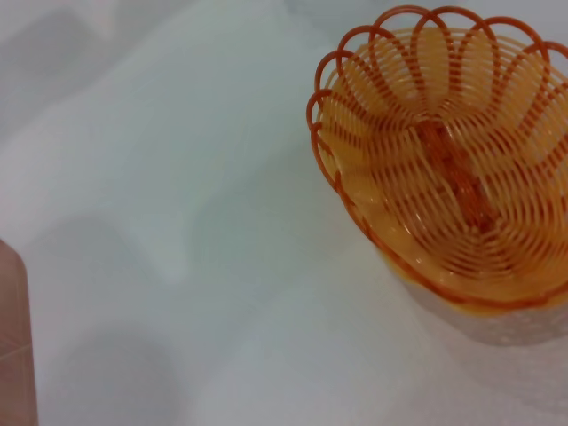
Looking at pixel [472, 28] and pixel [234, 100], what sits nearer the lens is pixel [472, 28].
The estimated distance from pixel [455, 175] to pixel [234, 100] is 7.0 in.
Between pixel [367, 87] and pixel [505, 66], the distance is 2.9 in.
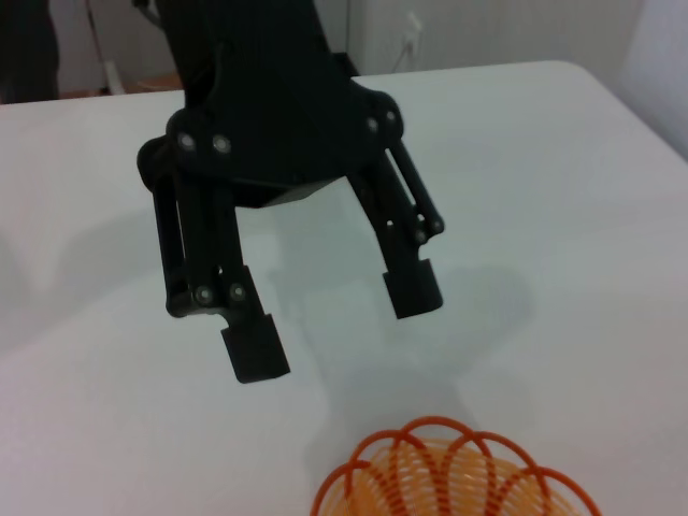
Looking at pixel [665, 96] and pixel [146, 85], what sits nearer the lens is pixel [665, 96].
The estimated distance from pixel [640, 300] to pixel [146, 85] is 71.2 in.
Between pixel [327, 83] and pixel [349, 419], the distance is 8.7 in.
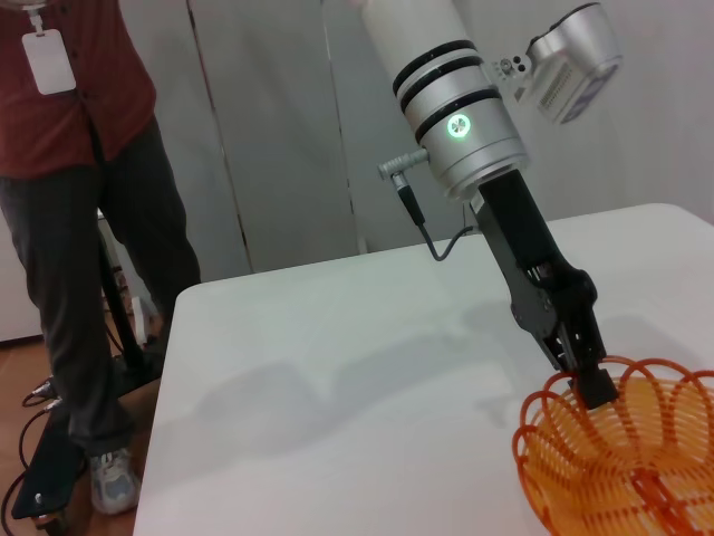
Looking at pixel [423, 366] and pixel [301, 133], what sits nearer the lens is pixel [423, 366].
The estimated distance from pixel [229, 170] to pixel [423, 366] is 60.8 in.
Between pixel [499, 457] and pixel [353, 374], the distance is 6.2 in.
